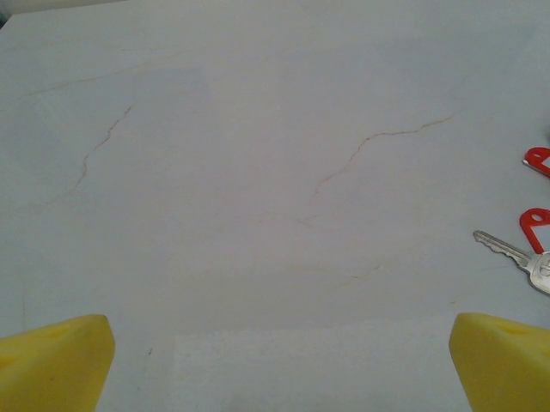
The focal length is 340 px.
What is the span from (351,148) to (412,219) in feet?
0.23

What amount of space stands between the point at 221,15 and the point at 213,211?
273 mm

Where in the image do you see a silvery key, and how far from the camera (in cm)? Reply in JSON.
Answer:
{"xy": [514, 254], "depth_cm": 19.1}

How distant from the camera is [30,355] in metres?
0.07

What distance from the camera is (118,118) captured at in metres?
0.30

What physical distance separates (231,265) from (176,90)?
0.19 m

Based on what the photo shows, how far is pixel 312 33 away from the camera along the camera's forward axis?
1.134 feet

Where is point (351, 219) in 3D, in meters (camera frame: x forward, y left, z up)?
(0.216, -0.049, -0.009)

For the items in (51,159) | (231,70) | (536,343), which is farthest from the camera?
(231,70)

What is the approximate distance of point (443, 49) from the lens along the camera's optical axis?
30.8cm

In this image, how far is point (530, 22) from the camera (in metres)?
0.32

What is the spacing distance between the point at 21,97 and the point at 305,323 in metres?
0.35

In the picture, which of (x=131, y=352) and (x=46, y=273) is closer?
(x=131, y=352)

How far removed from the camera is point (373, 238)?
0.21m

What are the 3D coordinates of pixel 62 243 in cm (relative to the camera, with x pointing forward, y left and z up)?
(22.7, 14.4, -2.6)

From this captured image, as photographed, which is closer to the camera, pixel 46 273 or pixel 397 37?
pixel 46 273

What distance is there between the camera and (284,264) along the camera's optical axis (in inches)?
7.96

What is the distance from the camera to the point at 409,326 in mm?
175
